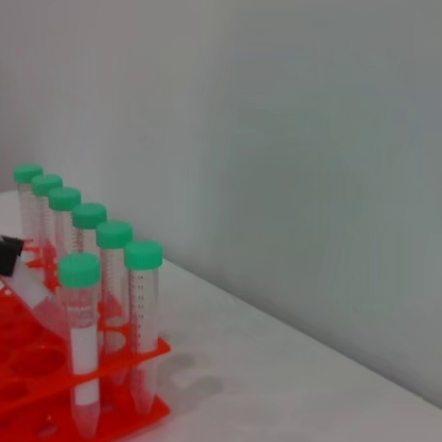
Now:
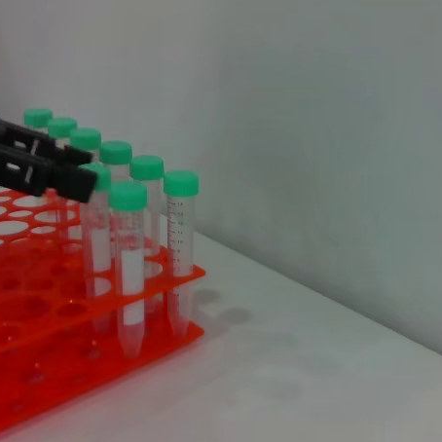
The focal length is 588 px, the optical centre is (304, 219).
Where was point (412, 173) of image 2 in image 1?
[412, 226]
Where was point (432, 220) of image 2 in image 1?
[433, 273]
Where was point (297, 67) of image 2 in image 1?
[297, 119]
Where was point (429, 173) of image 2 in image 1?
[429, 226]
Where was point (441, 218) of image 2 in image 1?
[441, 271]
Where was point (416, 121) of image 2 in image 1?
[415, 174]
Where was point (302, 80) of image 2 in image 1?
[302, 131]
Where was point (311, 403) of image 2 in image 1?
out of view
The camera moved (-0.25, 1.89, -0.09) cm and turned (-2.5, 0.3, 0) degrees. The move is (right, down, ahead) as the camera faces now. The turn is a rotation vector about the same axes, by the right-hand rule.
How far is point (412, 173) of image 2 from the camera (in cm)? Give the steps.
Match in image 1: (412, 226)
Lens distortion: small
Corrected for the turn = (412, 226) rotated by (2.5, -0.3, 0) degrees = (409, 200)
Disparity in y = 200 - 173 = 27 px
Pixels from centre = 200 - 219 = -19 px
Depth = (focal length * move down - pixels from centre * move ahead) / disparity = (588 * 1.89 - (-19) * (-0.09)) / 27 = (1111.32 - 1.71) / 27 = 1109.61 / 27 = 41.1 cm
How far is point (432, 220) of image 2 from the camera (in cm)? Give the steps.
Match in image 1: (433, 273)
Lens distortion: small
Corrected for the turn = (433, 273) rotated by (2.5, -0.3, 0) degrees = (429, 247)
Disparity in y = 247 - 220 = 27 px
Pixels from centre = 247 - 219 = 28 px
Depth = (focal length * move down - pixels from centre * move ahead) / disparity = (588 * 1.89 - 28 * (-0.09)) / 27 = (1111.32 - (-2.52)) / 27 = 1113.84 / 27 = 41.3 cm
